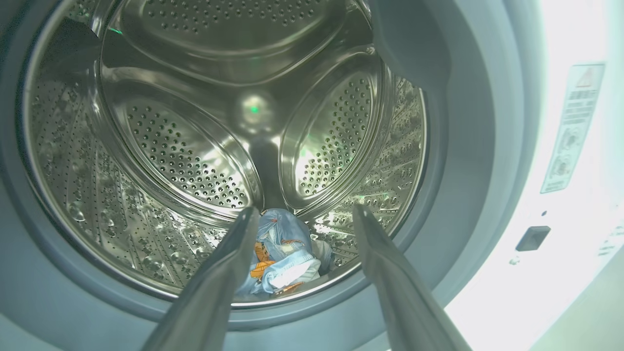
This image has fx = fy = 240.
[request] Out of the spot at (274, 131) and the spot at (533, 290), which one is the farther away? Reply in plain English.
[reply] Probably the spot at (274, 131).
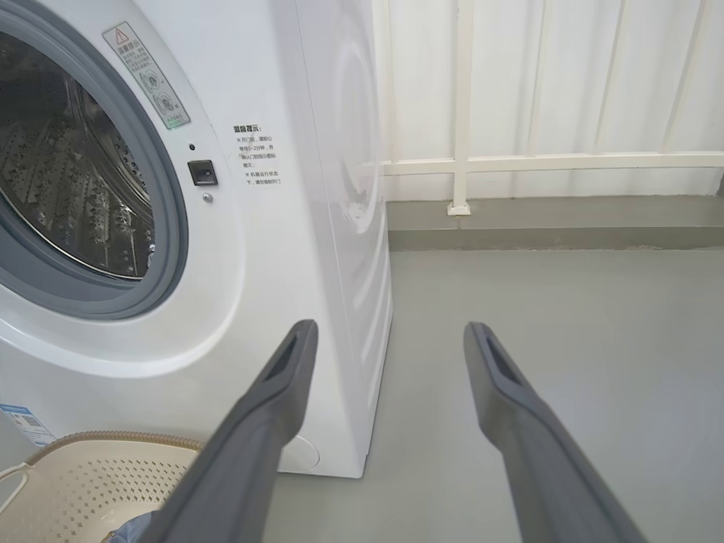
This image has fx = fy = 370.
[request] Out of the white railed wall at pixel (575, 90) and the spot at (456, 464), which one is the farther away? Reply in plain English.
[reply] Probably the white railed wall at pixel (575, 90).
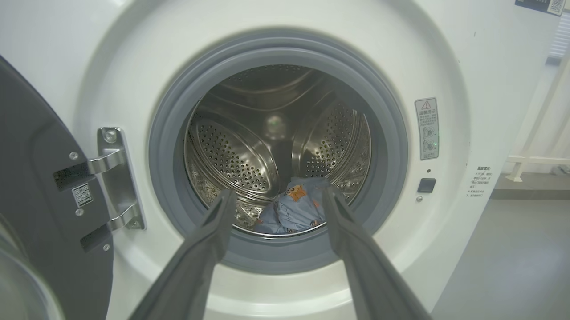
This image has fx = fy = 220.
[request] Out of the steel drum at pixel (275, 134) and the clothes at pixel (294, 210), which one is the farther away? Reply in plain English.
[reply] Probably the steel drum.
